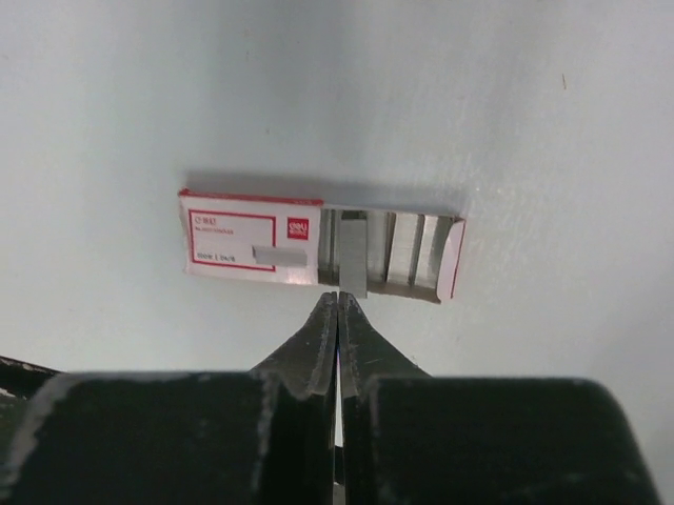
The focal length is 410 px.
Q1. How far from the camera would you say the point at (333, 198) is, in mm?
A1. ~190 millimeters.

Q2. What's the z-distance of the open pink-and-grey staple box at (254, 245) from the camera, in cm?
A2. ~18.9 centimeters.

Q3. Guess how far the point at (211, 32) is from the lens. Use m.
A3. ~0.175 meters.

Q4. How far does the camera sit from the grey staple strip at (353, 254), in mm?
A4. ~187 millimeters.

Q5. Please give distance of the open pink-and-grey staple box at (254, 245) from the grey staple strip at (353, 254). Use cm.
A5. ~4.6 centimeters.

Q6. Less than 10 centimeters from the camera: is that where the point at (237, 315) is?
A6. No.

